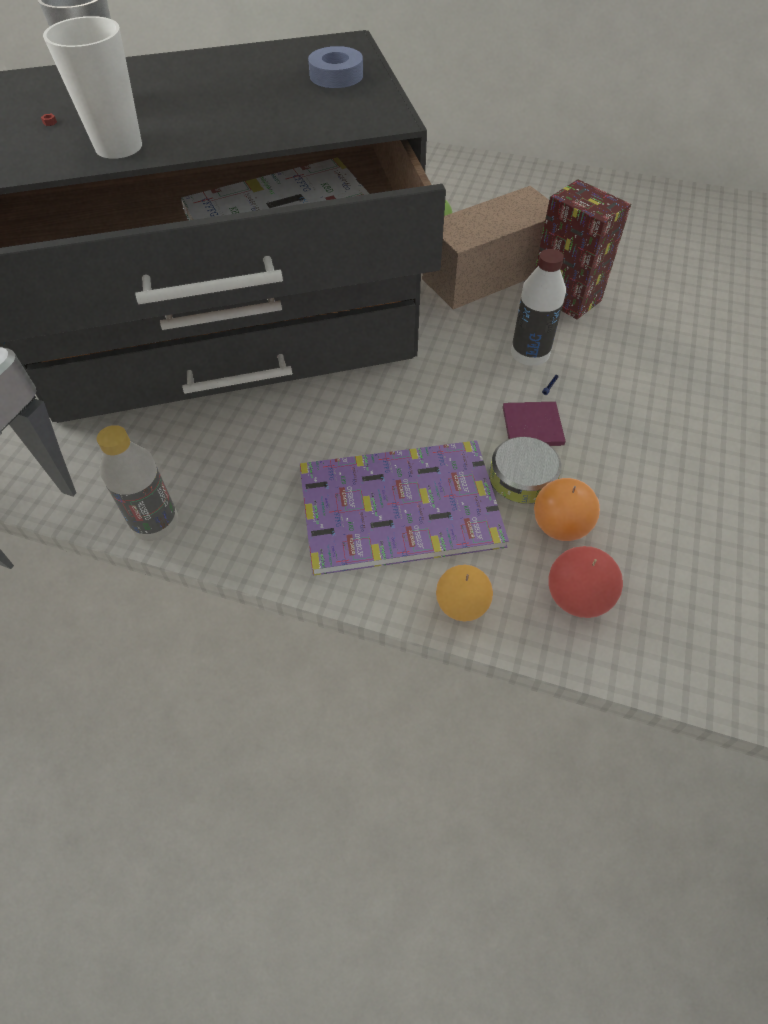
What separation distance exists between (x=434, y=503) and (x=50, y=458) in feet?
1.37

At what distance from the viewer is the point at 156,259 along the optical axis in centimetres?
66.1

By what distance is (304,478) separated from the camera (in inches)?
33.17

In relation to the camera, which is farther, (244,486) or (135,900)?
(135,900)

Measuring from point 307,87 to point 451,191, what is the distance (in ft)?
1.66

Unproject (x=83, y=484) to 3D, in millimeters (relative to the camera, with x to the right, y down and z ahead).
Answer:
(-380, -35, 858)

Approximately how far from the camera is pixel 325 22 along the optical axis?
1233 millimetres

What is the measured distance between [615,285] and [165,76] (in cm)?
70.3

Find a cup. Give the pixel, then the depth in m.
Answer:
(97,81), 0.636 m

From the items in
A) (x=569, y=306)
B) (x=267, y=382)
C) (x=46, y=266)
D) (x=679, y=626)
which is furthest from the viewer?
(x=569, y=306)

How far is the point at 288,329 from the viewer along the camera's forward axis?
2.882 feet

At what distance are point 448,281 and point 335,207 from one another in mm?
390

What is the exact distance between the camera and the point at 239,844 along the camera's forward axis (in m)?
1.18

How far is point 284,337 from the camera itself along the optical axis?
0.89 meters

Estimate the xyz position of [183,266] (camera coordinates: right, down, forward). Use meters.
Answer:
(-0.199, -0.244, 0.674)

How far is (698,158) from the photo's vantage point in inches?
47.95

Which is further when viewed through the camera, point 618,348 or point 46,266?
point 618,348

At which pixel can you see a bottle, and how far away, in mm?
[539, 310], 897 mm

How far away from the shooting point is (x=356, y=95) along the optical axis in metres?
0.78
